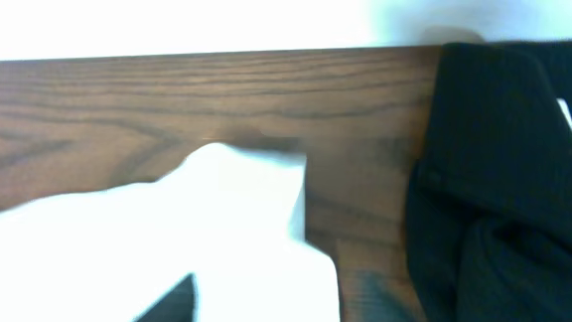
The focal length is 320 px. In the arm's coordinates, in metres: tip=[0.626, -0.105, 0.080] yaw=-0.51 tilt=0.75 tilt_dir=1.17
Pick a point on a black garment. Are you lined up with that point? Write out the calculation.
Black garment: pixel (503, 204)
Where the gripper would land if it went straight down: (294, 289)
Error right in the image ≈ 0.096 m
Error up in the image ≈ 0.038 m
Image right, in the arm's axes = (cos(yaw), sin(yaw)) = (cos(-0.51), sin(-0.51)) = (0.873, -0.488)
Image up, in the arm's axes = (-sin(yaw), cos(yaw)) = (0.488, 0.873)
Move = error right × image right + error up × image up = 0.096 × (0.873, -0.488) + 0.038 × (0.488, 0.873) = (0.102, -0.014) m
New position = tip + move = (0.626, -0.105) + (0.102, -0.014) = (0.728, -0.119) m
Distance to move = √(0.102² + (-0.014)²) = 0.103 m
Lined up (within 0.02 m)? 0.103 ≥ 0.02, so no
